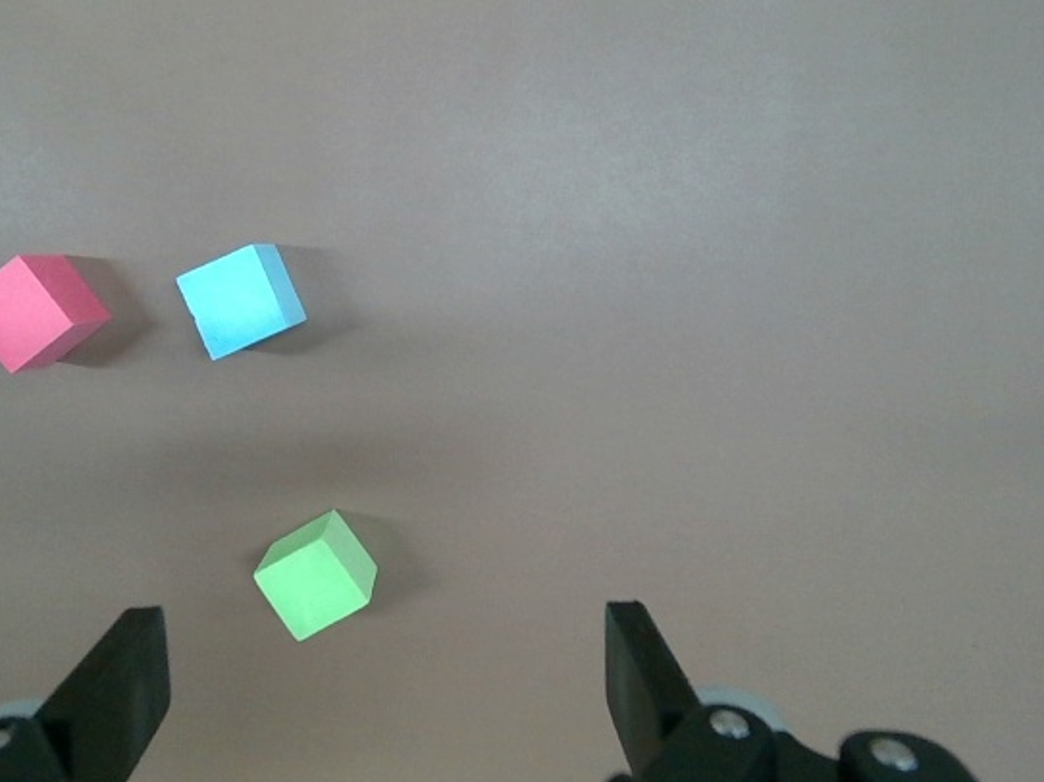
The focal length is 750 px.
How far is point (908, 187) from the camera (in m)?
0.53
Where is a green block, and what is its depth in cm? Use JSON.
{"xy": [314, 574], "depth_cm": 51.8}
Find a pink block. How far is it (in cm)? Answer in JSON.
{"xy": [33, 311], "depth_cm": 50.2}
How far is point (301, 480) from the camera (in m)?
0.57
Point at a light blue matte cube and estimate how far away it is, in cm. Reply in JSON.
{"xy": [243, 301], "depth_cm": 49.6}
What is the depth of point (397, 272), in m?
0.55
